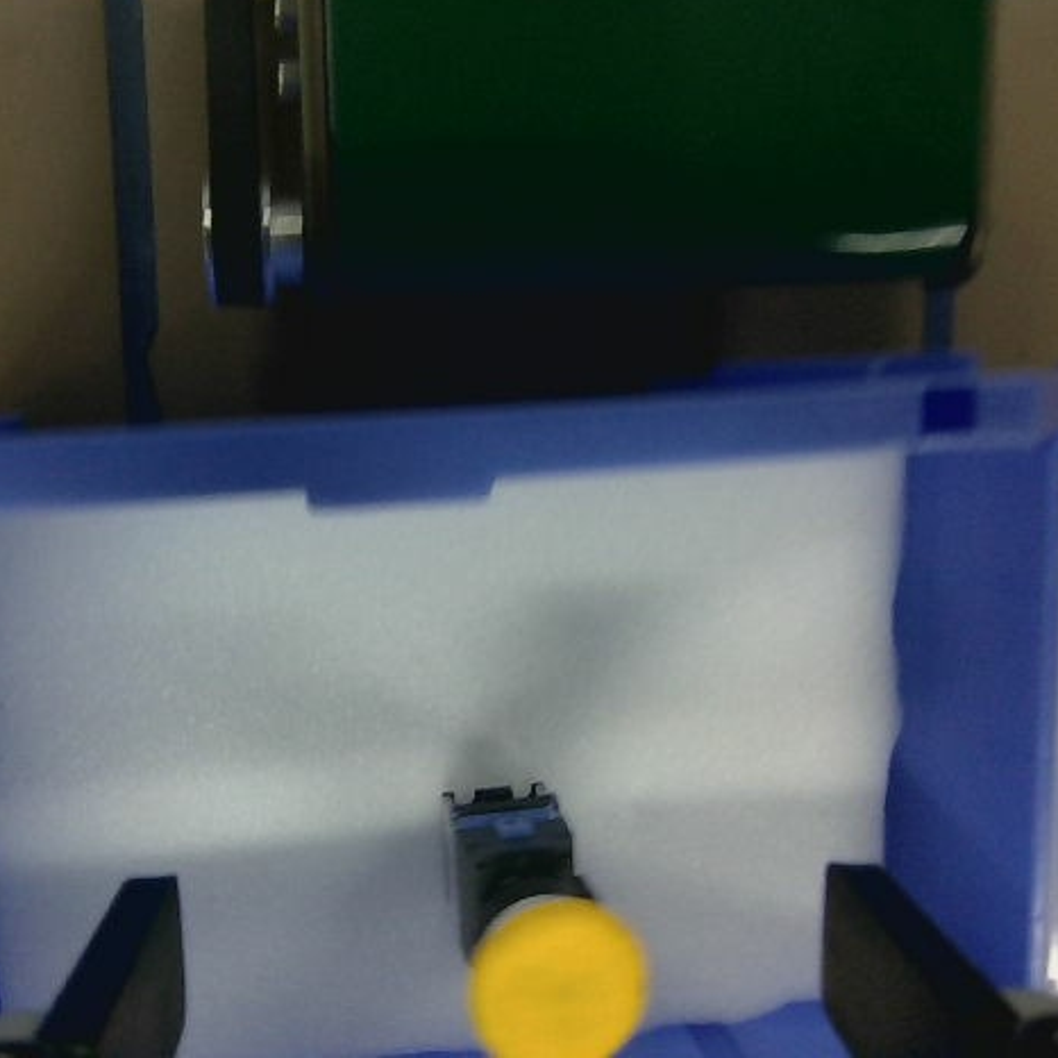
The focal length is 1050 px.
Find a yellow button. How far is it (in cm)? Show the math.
Pixel: (561, 977)
Opposite edges: (471, 978), (648, 978)
Apparent span = 648 - 471 = 177 px
True span: about 3.9 cm
Depth = focal length * true span / apparent span = 1050 * 3.9 / 177 = 23.1 cm
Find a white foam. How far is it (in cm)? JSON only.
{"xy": [234, 693], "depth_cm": 28.9}
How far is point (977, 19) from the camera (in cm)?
23.2
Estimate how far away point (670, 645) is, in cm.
29.1
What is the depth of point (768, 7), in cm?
22.8
